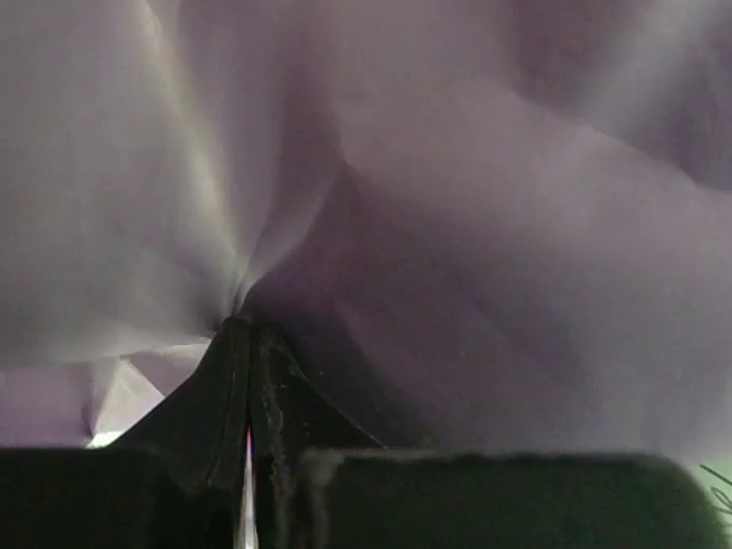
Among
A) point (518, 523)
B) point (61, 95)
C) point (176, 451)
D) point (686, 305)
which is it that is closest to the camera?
point (518, 523)

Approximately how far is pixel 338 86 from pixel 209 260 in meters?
0.050

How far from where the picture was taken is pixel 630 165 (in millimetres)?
93

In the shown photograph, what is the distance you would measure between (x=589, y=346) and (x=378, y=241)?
0.116ft

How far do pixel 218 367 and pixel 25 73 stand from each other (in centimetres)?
7.3

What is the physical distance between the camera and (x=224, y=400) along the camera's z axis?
9.4 centimetres

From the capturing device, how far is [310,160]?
0.114 m

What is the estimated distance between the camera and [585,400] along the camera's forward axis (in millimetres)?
110

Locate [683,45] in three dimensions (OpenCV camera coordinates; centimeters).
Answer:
(3.7, -2.7, 8.4)

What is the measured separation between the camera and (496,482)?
3.4 cm

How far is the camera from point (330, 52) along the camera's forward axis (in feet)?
0.341

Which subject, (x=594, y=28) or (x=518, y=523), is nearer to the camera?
(x=518, y=523)

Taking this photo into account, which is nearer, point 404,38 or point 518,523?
point 518,523

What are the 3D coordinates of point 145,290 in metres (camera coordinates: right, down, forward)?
(-0.051, 0.004, 0.149)

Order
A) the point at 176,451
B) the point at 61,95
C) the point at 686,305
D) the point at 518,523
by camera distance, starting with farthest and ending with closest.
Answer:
1. the point at 61,95
2. the point at 686,305
3. the point at 176,451
4. the point at 518,523

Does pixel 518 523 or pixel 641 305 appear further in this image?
pixel 641 305

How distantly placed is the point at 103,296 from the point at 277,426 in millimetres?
86

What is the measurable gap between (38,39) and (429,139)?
0.259 feet

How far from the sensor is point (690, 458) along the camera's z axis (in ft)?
0.355

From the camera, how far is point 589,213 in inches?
3.84

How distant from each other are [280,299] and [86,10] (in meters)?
0.066

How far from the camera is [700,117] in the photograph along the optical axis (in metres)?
0.087

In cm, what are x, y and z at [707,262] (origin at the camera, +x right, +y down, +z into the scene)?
(4.3, -0.2, 9.4)
